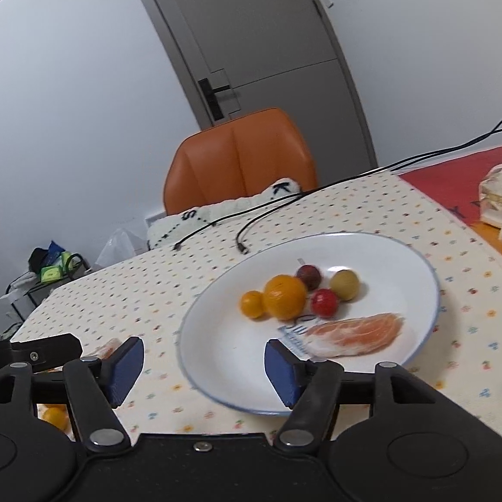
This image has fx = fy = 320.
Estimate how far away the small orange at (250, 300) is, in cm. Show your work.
Real span ≈ 2.4 cm
Endpoints: (249, 291), (253, 318)
Apparent span = √((253 - 249)² + (318 - 291)²) = 27 px
Distance = focal length × real span / apparent span = 320 × 2.4 / 27 = 28.4 cm
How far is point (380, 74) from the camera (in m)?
1.056
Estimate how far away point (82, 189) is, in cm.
179.1
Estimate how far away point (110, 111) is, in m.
1.579
